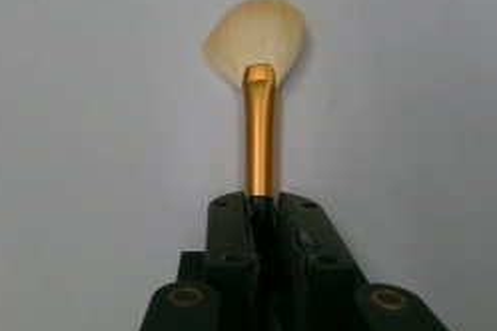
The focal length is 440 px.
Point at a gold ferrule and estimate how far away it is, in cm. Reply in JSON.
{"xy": [260, 76], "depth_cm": 9.2}
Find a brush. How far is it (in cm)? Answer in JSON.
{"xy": [254, 40], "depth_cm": 9.4}
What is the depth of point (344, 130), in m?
0.113
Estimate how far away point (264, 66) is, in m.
0.092
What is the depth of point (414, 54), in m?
0.116
